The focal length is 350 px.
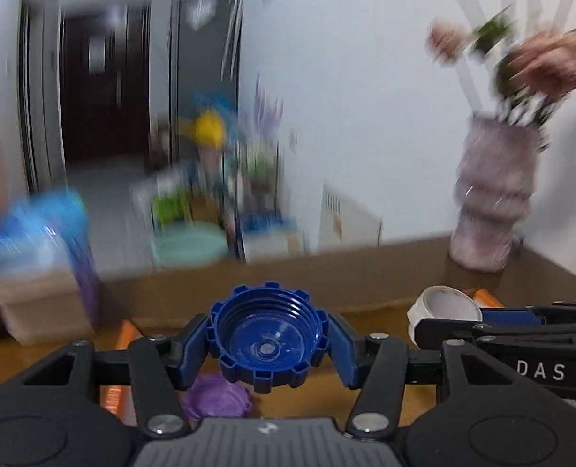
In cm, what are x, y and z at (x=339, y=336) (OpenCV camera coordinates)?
(1.9, 3.7, 12.2)

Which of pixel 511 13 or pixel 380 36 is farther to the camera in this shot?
pixel 380 36

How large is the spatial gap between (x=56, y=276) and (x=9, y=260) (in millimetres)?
50

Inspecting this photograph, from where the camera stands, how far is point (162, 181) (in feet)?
8.086

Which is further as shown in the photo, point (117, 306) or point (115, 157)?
point (115, 157)

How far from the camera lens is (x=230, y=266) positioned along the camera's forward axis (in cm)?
48.1

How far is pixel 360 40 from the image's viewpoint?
110.5 cm

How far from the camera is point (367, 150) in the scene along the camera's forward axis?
1183mm

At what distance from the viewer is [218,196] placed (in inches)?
88.45

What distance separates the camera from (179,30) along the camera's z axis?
2.329 meters

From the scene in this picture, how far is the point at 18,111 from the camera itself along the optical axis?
7.566 feet

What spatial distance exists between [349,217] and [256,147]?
0.814m

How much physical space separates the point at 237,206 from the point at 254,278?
1541 mm

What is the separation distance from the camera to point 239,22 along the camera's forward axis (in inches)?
95.16

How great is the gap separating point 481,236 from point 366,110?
0.796m

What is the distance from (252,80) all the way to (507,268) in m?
2.210

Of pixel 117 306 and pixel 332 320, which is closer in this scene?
pixel 332 320

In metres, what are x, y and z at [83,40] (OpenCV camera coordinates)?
(-2.487, -2.408, 3.290)

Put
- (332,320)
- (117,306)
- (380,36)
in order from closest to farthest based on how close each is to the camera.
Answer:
(332,320) → (117,306) → (380,36)

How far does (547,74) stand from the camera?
0.250m

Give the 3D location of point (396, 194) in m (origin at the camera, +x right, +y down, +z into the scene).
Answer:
(0.342, -0.124, 1.064)

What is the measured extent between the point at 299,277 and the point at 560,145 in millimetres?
564

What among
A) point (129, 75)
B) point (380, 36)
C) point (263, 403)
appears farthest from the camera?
point (129, 75)
